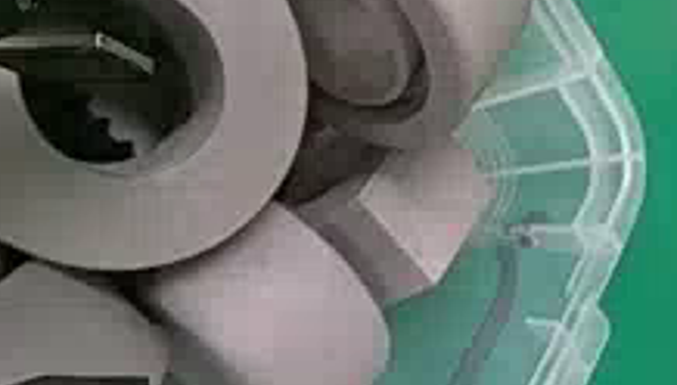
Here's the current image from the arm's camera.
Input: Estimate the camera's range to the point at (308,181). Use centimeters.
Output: 27.9 centimeters
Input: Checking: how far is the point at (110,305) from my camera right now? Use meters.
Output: 0.195 meters
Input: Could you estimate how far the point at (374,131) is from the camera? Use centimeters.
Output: 23.9 centimeters
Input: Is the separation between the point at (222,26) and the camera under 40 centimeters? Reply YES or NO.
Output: YES
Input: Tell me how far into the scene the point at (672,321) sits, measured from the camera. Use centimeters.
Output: 48.9 centimeters
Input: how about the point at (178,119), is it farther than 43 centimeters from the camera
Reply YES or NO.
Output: NO
